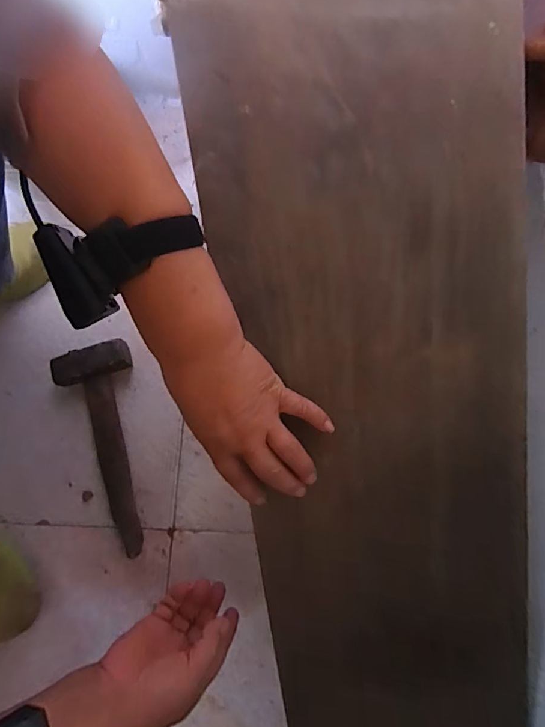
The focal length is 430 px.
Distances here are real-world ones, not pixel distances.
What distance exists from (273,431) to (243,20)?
29.7 centimetres

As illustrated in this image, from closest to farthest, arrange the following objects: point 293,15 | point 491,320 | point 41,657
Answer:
point 293,15 → point 491,320 → point 41,657

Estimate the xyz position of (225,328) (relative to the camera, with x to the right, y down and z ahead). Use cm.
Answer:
(-3.2, -2.9, 29.1)

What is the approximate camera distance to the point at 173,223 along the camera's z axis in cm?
25.5

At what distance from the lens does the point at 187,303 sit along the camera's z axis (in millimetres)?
268

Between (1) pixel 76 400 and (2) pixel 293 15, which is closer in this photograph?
(2) pixel 293 15

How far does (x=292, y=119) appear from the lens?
293mm

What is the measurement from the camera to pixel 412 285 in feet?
1.107

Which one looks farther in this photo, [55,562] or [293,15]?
[55,562]

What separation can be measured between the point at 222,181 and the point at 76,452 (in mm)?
411

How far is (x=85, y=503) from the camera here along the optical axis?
0.552 meters

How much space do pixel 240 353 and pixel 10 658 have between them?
0.461m

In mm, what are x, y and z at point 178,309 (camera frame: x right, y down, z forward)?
(-60, -40, 270)

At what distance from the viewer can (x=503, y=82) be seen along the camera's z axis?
11.57 inches

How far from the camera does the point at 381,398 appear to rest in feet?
1.192

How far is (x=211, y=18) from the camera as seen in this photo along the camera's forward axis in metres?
0.268

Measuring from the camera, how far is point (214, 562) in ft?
1.789

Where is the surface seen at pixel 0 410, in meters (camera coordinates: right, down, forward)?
(-0.347, 0.049, 0.559)

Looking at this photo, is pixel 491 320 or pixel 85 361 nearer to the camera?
pixel 491 320

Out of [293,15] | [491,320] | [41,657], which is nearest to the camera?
[293,15]

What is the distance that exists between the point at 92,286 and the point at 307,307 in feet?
0.514

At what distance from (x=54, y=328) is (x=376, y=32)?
514mm

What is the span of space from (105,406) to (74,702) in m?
0.293
